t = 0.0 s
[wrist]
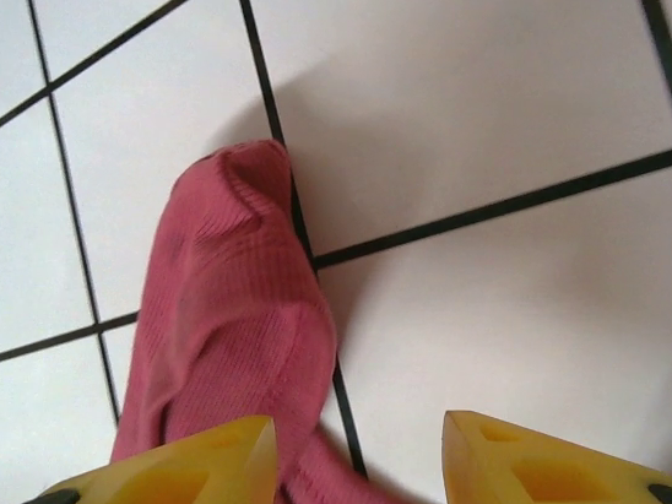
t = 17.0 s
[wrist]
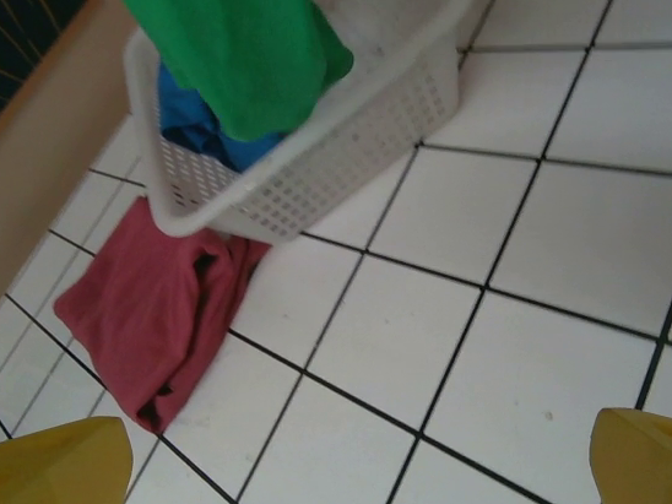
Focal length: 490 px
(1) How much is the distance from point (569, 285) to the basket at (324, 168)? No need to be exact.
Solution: About 0.18 m.
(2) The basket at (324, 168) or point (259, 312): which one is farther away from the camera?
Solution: Point (259, 312).
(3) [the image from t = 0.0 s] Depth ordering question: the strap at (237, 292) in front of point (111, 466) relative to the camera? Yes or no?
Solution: No.
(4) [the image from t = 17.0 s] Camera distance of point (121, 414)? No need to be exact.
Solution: About 0.43 m.
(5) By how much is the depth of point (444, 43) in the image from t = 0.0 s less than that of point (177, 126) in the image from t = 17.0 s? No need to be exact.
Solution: 0.29 m.
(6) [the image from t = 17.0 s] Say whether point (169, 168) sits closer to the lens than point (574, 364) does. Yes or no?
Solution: No.
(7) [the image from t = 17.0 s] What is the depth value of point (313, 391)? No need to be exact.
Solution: About 0.34 m.
